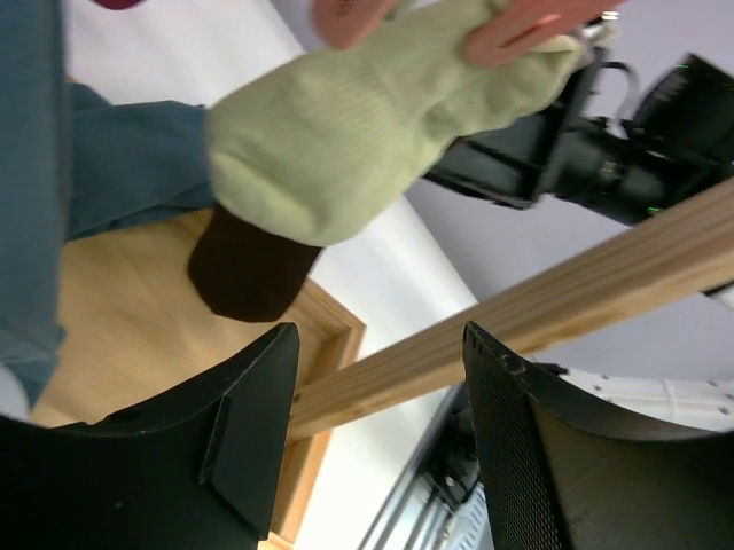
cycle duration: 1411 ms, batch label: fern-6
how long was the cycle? the cycle lasted 1411 ms.
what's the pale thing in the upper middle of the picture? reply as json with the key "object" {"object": "pale yellowish cloth item, maybe a sock"}
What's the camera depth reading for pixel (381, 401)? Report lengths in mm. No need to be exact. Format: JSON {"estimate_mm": 315}
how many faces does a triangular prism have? five faces
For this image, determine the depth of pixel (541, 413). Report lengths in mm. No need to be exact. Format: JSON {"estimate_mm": 77}
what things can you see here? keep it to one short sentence i can see black gripper fingers, a pale cloth, a dark cloth, blue-grey fabric, a wooden tray and some black equipment.
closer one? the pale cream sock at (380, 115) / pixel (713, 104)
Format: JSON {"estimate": "pale cream sock at (380, 115)"}
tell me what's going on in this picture a close-up view past two black gripper fingers shows some fabric items over a wooden tray on a white surface, with black robot-like equipment at the upper right.
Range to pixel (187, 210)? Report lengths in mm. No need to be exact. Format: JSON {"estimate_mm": 389}
